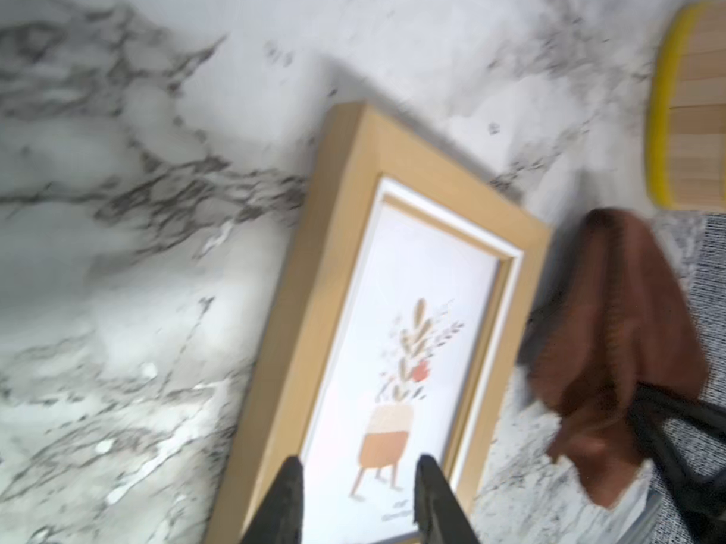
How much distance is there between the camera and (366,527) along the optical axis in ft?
0.619

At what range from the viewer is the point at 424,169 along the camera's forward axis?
145 millimetres

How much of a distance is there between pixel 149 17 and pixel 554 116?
0.206 m

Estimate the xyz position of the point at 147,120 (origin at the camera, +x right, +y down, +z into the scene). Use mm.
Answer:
(-57, -38, 101)

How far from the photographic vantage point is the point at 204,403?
0.133 metres

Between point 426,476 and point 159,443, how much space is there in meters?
0.088

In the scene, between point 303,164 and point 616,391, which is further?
point 616,391

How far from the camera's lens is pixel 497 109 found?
19.0 centimetres

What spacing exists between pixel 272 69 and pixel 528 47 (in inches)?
5.46

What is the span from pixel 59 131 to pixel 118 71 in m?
0.020

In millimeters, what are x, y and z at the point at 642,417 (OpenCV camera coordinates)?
(157, 75, 237)

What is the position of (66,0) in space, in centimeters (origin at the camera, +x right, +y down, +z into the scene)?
(-6.7, -5.8, 8.5)

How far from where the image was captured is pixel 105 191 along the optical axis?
0.327 feet

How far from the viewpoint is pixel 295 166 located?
5.16 inches

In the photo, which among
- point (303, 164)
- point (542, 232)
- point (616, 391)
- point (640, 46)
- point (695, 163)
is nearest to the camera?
point (303, 164)

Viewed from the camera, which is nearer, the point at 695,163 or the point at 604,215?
the point at 604,215

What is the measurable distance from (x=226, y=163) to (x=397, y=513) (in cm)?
17.3

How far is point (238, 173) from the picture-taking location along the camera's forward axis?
4.71 inches

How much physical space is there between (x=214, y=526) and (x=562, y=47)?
0.259m

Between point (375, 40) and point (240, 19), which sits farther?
point (375, 40)

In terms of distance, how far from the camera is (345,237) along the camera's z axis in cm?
13.1

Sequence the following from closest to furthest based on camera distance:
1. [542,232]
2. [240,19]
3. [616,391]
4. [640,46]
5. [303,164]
[240,19] → [303,164] → [542,232] → [616,391] → [640,46]

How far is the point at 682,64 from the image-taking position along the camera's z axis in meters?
0.288
